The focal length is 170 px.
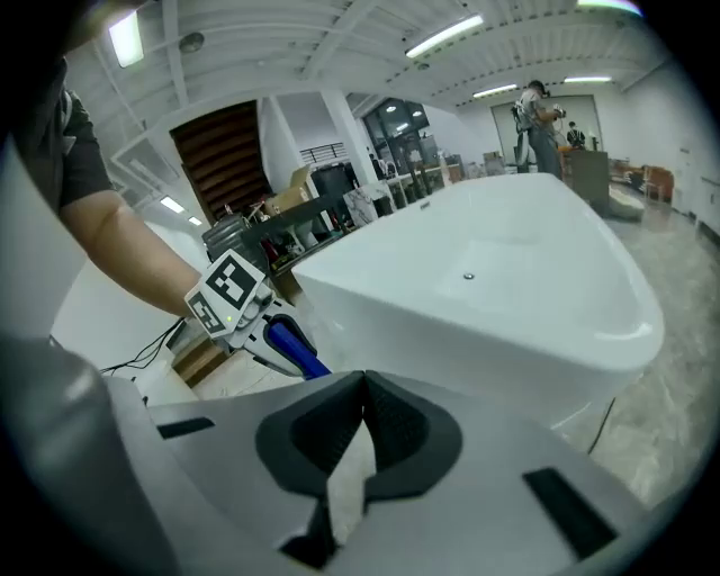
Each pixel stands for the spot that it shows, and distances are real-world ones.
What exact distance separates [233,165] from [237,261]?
3.585 meters

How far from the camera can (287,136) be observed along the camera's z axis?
1767mm

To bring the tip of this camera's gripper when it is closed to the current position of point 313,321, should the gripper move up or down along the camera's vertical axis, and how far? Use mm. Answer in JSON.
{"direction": "down", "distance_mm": 204}

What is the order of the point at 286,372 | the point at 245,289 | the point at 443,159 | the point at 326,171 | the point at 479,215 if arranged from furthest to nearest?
the point at 326,171 → the point at 479,215 → the point at 443,159 → the point at 286,372 → the point at 245,289

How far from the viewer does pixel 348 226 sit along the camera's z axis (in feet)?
8.318

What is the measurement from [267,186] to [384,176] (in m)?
2.427

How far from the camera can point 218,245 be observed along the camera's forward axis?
155.3 cm

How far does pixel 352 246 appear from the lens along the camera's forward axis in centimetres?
60.9

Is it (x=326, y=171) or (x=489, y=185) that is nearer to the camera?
(x=489, y=185)

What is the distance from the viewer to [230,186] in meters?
2.376

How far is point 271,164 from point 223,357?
3.091 m

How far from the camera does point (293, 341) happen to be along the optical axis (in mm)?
236

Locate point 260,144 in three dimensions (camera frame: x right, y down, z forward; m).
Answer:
(-1.739, -2.456, 2.126)

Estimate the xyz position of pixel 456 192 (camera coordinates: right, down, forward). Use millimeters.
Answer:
(660, -670, 1015)

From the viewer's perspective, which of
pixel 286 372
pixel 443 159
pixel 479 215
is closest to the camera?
pixel 286 372

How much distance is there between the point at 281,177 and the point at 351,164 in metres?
1.206

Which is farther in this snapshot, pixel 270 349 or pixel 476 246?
pixel 476 246

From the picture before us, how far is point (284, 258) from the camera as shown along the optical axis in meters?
1.903

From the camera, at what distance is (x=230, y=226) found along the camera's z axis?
1.580 m

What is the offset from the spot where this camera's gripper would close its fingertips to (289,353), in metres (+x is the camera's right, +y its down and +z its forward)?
(-0.100, 0.044, 0.125)

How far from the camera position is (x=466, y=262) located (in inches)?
38.93

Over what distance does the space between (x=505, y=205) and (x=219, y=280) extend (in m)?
1.519

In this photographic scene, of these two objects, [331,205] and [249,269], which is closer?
[249,269]

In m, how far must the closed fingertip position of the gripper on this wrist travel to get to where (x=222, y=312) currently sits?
0.159

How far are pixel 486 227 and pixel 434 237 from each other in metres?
0.585

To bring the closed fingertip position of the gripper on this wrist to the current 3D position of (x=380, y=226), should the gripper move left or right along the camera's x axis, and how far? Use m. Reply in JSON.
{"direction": "right", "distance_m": 0.084}

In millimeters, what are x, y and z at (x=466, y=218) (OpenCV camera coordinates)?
(784, -523, 1113)
